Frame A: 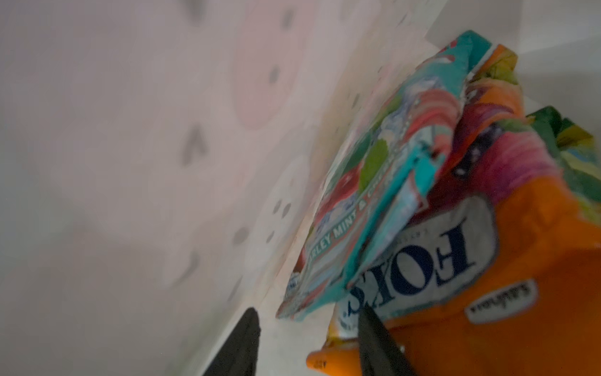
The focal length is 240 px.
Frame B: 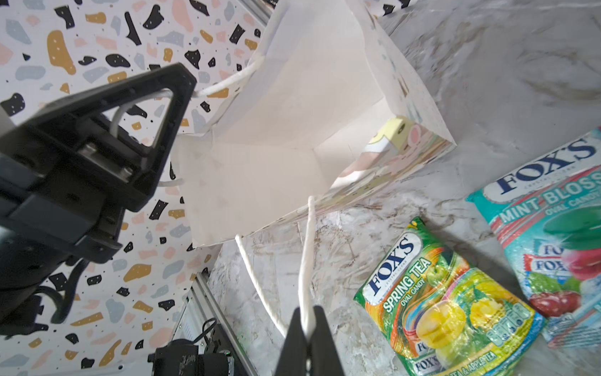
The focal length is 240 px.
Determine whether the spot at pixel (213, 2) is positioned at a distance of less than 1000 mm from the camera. yes
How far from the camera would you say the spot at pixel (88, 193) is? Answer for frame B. around 136 mm
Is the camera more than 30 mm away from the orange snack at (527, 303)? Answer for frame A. yes
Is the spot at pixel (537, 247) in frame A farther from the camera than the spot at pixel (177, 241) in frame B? no
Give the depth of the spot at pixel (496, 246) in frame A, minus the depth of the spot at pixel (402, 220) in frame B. -260 mm
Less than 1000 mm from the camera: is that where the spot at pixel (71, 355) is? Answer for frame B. yes
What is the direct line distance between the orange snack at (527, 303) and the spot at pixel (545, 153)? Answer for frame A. around 45 mm
